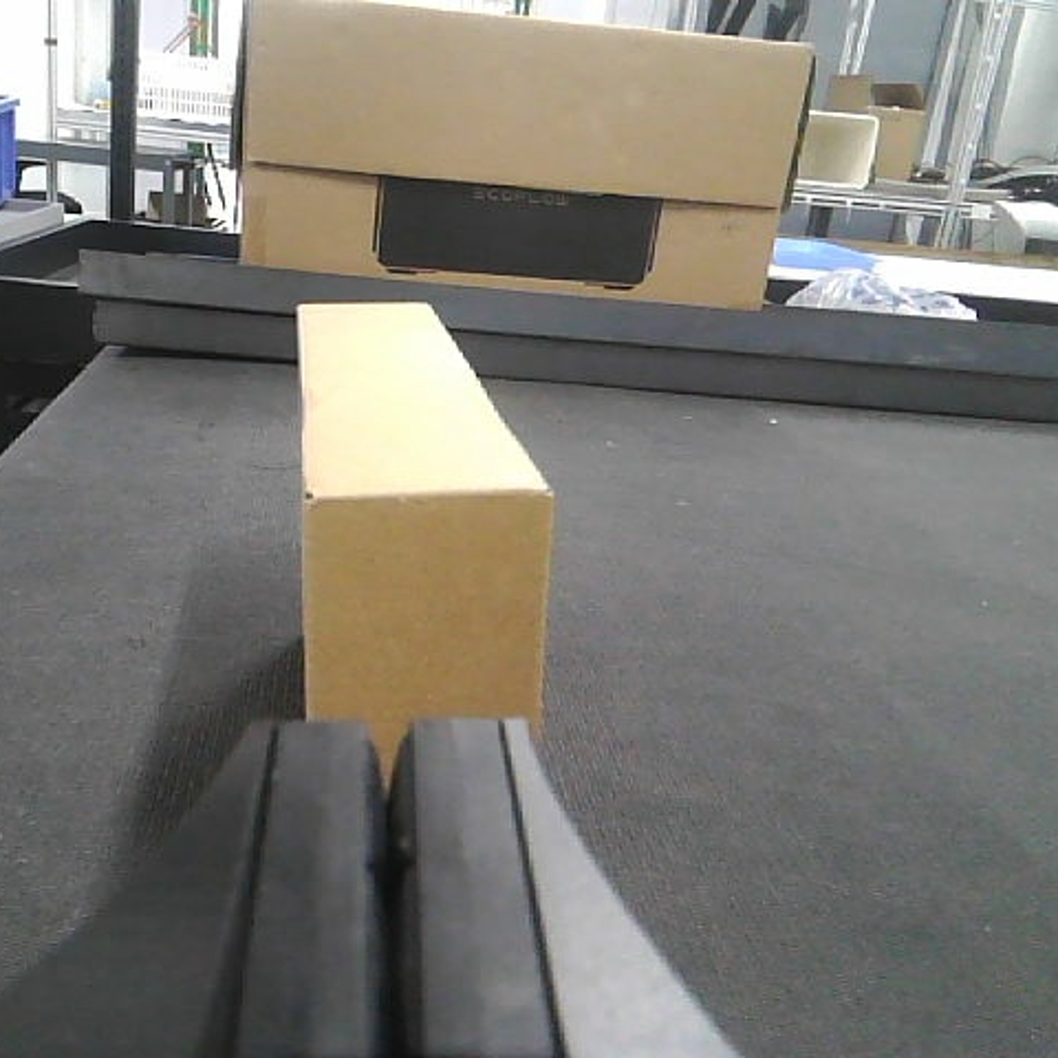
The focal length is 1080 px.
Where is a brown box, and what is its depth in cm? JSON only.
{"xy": [428, 508], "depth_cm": 23.6}
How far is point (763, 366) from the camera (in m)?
0.967
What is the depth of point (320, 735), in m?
0.104
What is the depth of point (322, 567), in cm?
24.0
